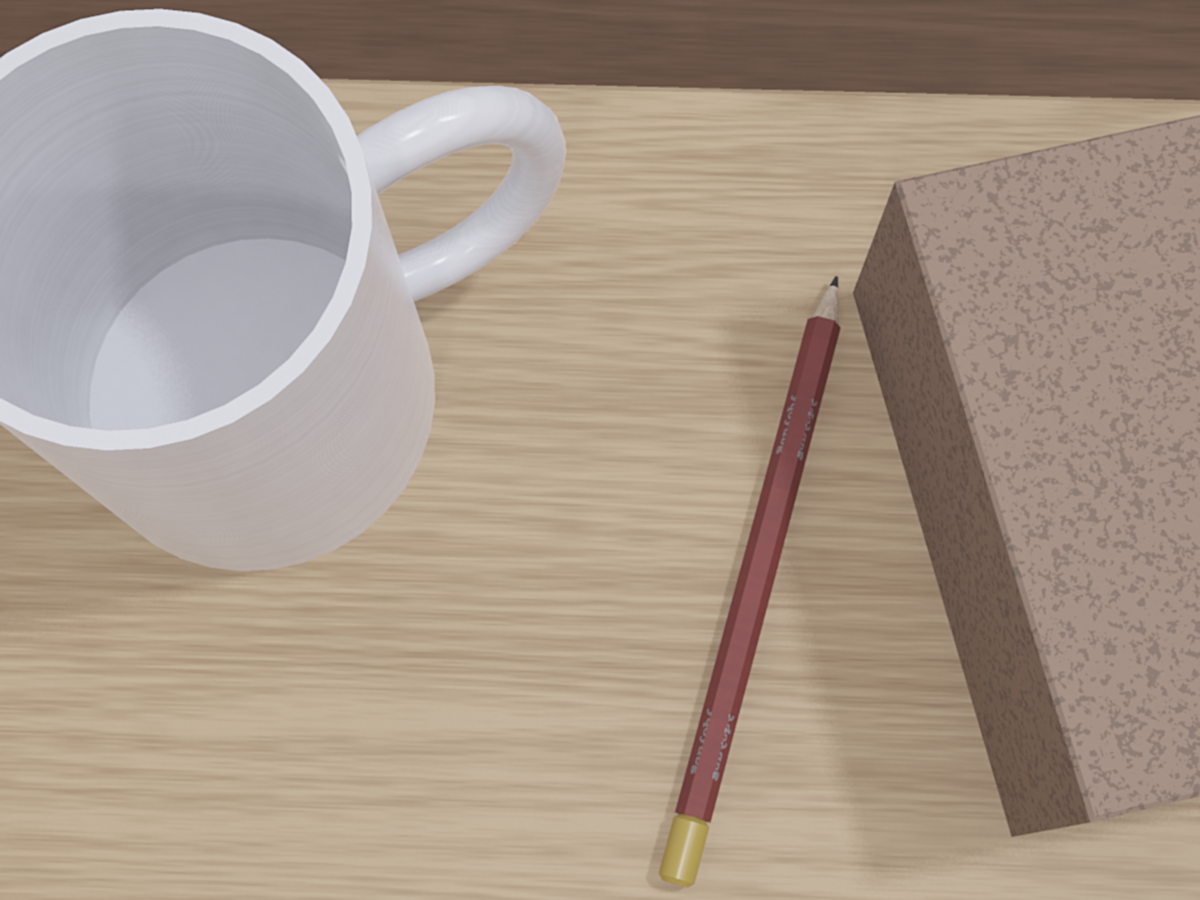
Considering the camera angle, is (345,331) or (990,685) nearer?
(345,331)

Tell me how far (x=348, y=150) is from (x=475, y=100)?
0.028 metres

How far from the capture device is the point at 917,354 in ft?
0.999

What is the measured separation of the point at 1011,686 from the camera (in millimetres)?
291

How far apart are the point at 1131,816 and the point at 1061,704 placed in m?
0.064

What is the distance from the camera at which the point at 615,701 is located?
0.324 metres

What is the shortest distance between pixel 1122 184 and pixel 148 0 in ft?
3.991

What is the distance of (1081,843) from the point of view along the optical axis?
0.316m

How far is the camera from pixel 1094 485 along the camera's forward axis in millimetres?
277

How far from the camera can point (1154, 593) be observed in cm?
27.2

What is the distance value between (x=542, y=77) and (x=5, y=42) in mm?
447

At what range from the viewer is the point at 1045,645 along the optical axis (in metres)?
0.270

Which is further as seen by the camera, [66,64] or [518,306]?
[518,306]

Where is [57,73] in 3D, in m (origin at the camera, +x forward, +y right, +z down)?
(0.269, -0.089, -0.062)

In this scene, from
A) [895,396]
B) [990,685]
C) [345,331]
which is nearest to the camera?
[345,331]

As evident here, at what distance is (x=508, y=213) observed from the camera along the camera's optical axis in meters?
0.316

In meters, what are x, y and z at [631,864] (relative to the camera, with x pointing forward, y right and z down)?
(0.316, 0.006, 0.080)
